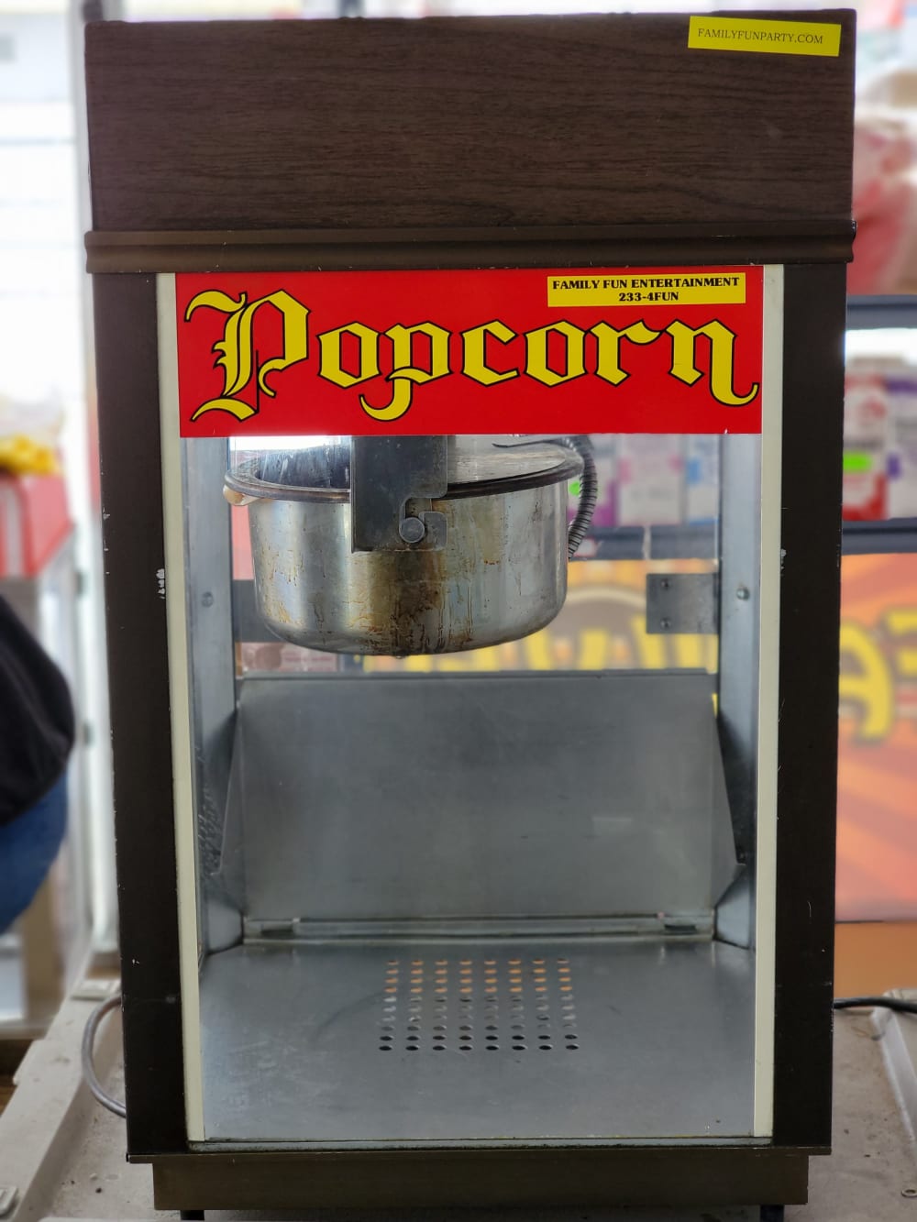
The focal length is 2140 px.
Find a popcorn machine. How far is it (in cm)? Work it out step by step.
Pixel: (447, 516)
Edge pixels: (464, 19), (472, 1200)
Apparent span = sqrt((472 - 464)**2 + (1200 - 19)**2) = 1181 px
True span ~ 73.7 cm
Distance from the camera = focal length * true span / apparent span = 2140 * 73.7 / 1181 = 133.5 cm
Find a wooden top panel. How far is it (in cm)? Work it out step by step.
Pixel: (460, 126)
Edge pixels: (93, 120), (851, 126)
Apparent span = sqrt((851 - 93)**2 + (126 - 120)**2) = 758 px
True span ~ 44.2 cm
Distance from the camera = focal length * true span / apparent span = 2140 * 44.2 / 758 = 124.8 cm
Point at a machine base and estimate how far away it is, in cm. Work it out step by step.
Pixel: (480, 1177)
Edge pixels: (153, 1182), (803, 1177)
Apparent span = sqrt((803 - 153)**2 + (1182 - 1177)**2) = 650 px
True span ~ 41.3 cm
Distance from the camera = focal length * true span / apparent span = 2140 * 41.3 / 650 = 136.0 cm
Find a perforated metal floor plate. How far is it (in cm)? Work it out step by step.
Pixel: (480, 1040)
Edge pixels: (205, 1045), (748, 1035)
Apparent span = sqrt((748 - 205)**2 + (1045 - 1035)**2) = 543 px
True span ~ 37.3 cm
Distance from the camera = focal length * true span / apparent span = 2140 * 37.3 / 543 = 147.0 cm
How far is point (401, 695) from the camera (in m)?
1.610
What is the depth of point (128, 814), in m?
1.307
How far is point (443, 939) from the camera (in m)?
1.621
